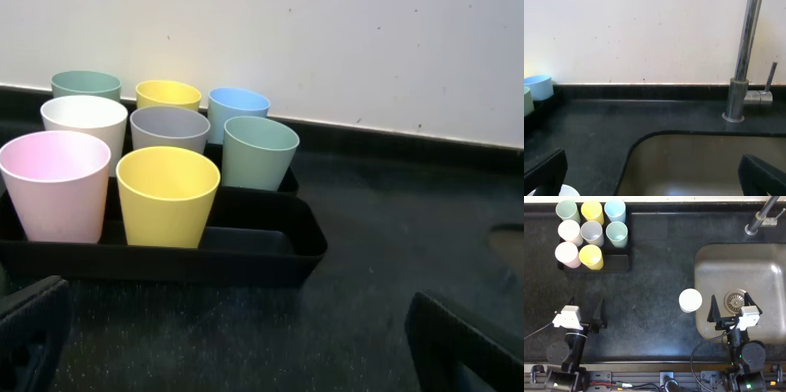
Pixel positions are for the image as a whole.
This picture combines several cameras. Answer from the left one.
Question: Say the depth of the point at (185, 125). I need it in cm.
Answer: 35.5

Question: Is the point at (214, 73) nearer the camera than the point at (112, 121), or is it the reverse?
Answer: point at (112, 121)

Question: is the point at (21, 85) closer than 60 centimetres to the camera
Return a boolean.
Answer: True

